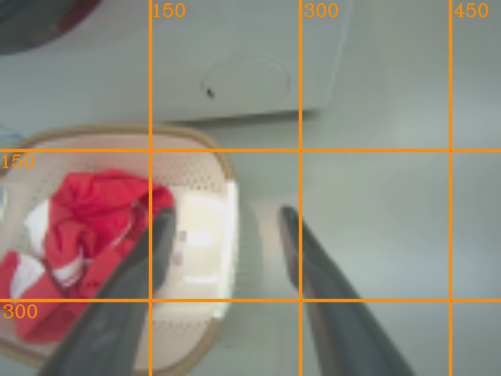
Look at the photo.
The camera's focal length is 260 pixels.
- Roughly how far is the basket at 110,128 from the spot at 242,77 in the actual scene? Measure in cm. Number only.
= 16.9
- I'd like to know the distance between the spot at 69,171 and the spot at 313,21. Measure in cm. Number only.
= 33.7
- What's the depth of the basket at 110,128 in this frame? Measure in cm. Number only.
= 28.3
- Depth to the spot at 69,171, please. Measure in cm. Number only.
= 32.4
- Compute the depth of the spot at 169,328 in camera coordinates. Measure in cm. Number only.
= 28.5
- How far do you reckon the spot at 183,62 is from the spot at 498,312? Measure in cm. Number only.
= 44.9
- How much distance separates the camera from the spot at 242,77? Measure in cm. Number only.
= 32.8
